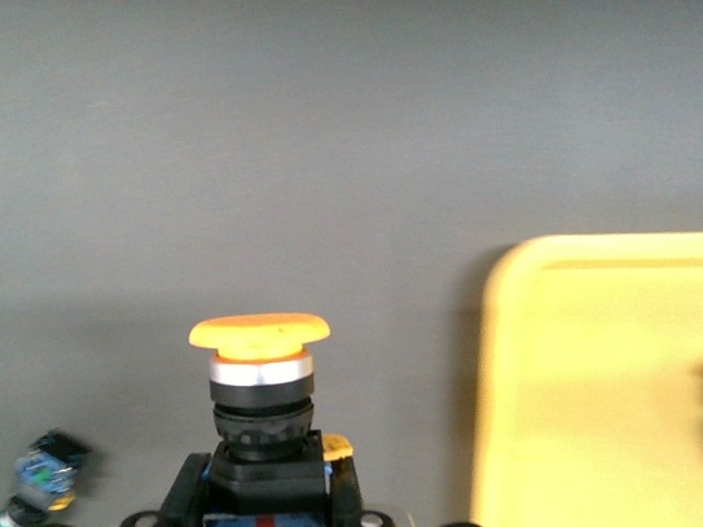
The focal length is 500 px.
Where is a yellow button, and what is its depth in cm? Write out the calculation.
Pixel: (264, 337)
Opposite edges: (189, 342), (329, 333)
Span in pixels = sqrt((329 - 189)^2 + (342 - 333)^2) = 140 px
Real span: about 3.8 cm
Distance from the camera = focal length * real span / span in pixels = 500 * 3.8 / 140 = 13.6 cm
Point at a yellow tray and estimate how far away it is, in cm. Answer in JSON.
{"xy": [589, 471], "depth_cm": 34.7}
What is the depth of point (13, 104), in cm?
31.2
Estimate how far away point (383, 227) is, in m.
0.318
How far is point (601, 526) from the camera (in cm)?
35.6
